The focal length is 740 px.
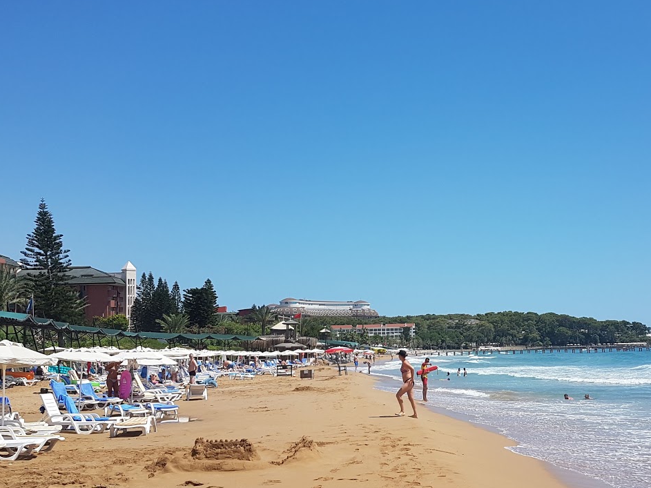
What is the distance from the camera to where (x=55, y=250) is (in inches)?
2050

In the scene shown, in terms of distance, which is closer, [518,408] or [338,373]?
[518,408]

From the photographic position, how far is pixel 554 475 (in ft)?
32.9

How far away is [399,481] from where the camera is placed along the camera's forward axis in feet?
27.0

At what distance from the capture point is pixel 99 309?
72.3m

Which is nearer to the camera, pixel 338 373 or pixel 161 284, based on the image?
pixel 338 373

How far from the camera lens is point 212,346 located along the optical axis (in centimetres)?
6523

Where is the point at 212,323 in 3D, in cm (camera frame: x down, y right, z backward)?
(853, -1186, -8062)

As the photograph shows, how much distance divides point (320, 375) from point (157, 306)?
33.2 metres

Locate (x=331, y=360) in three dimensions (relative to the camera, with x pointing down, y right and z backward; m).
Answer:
(11.77, 0.76, -74.39)

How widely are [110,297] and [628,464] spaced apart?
6726cm

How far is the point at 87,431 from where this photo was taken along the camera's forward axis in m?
13.7

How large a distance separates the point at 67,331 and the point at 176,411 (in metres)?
27.0

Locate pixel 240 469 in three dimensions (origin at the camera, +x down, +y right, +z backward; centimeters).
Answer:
(266, -98, -884)

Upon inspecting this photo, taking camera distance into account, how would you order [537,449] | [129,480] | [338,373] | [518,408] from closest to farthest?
[129,480], [537,449], [518,408], [338,373]

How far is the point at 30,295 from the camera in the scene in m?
49.3

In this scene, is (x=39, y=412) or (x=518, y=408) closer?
(x=39, y=412)

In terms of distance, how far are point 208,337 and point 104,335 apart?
11426 millimetres

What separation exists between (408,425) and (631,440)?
169 inches

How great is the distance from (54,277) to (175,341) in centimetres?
960

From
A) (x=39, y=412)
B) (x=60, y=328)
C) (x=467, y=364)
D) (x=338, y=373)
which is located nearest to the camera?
(x=39, y=412)

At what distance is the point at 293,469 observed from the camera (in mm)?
8821

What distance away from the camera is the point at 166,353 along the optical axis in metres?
25.3
